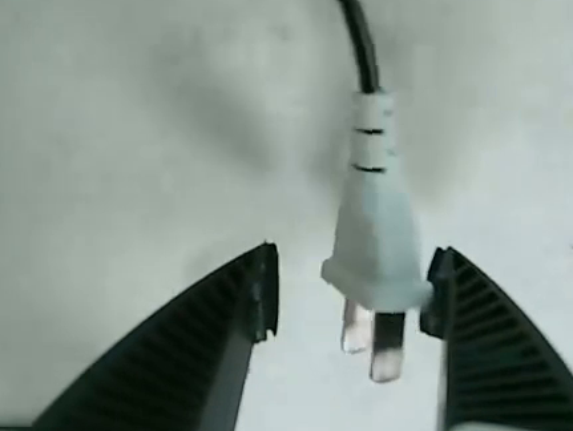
**Looking at this photo, is the point at (39, 47) farther from the camera than the point at (20, 234)?
[a] Yes [b] No**
b

**Distance, the point at (20, 234) to the point at (370, 180)?
[a] 18 cm [b] 9 cm [c] 4 cm [d] 36 cm**
b

**Please compute the straight-line distance between the point at (200, 154) and the point at (39, 47).
[a] 6 cm [b] 4 cm**
b

